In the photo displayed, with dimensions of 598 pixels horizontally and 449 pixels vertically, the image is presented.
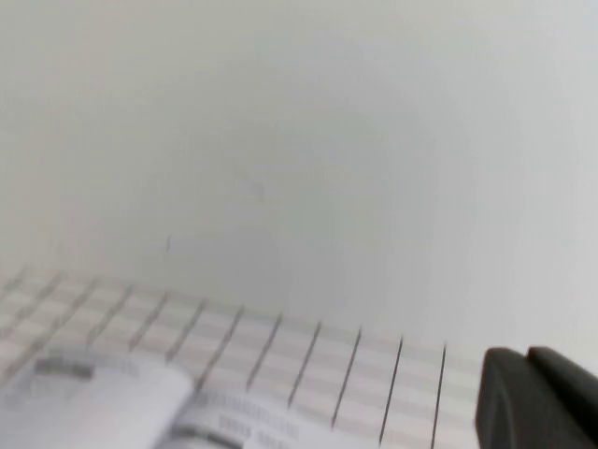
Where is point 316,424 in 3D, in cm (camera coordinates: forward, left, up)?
(53.9, -1.8, -17.7)

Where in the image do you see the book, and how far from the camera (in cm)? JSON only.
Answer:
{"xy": [113, 403], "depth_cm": 53.9}

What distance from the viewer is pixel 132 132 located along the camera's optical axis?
551 mm

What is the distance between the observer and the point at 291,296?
2.082 feet

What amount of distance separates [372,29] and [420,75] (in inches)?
2.04

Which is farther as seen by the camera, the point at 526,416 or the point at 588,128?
the point at 588,128

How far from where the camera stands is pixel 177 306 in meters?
0.653

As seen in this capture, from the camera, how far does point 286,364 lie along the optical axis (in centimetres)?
59.8

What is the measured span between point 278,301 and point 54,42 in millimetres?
343

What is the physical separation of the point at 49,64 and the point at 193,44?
0.491ft

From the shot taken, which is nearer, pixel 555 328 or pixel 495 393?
pixel 495 393

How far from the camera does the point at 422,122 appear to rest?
46.7 centimetres

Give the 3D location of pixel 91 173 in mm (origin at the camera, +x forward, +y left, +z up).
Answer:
(594, 214, 66)

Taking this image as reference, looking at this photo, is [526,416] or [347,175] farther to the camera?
[347,175]

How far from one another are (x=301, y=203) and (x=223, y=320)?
0.591 ft

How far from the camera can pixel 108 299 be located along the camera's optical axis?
0.650m

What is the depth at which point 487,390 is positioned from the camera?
0.375ft

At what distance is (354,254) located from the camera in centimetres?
57.4
